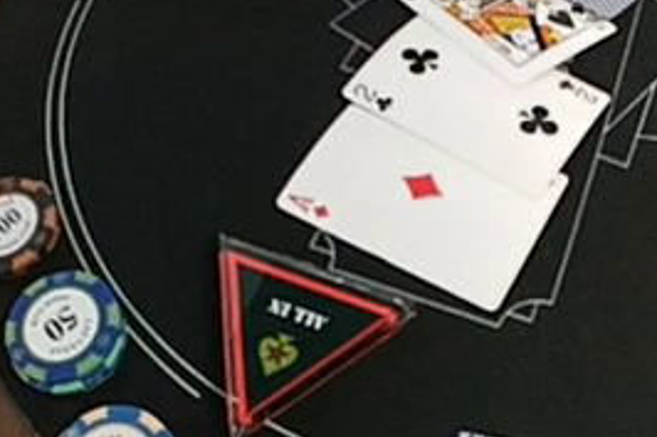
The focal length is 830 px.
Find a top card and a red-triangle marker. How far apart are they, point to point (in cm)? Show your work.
Top card: pixel (524, 30), depth: about 32.1 cm
Red-triangle marker: pixel (297, 322), depth: about 26.0 cm
Gap across the image: about 14.2 cm
Depth gap = 32.1 - 26.0 = 6.1 cm
Distance = sqrt(gap across the image^2 + depth gap^2) = sqrt(14.2^2 + 6.1^2) = 15.5 cm
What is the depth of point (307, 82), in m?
0.31
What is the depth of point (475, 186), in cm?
28.5
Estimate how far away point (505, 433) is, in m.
0.24
